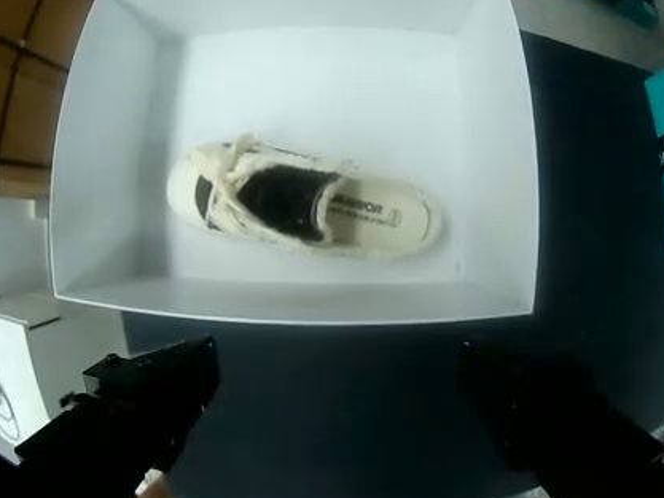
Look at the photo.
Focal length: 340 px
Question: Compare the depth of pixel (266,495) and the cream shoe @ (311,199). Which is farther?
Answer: Pixel (266,495)

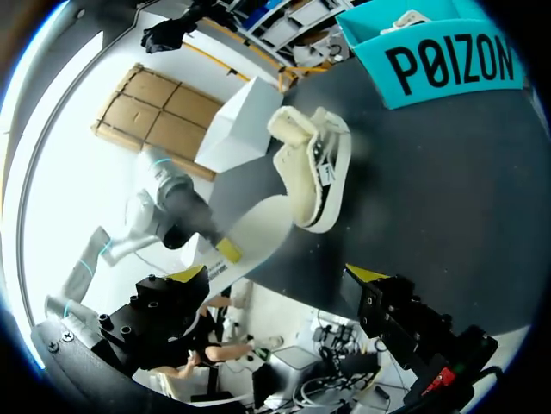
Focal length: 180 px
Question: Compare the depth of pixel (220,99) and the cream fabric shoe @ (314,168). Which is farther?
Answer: Pixel (220,99)

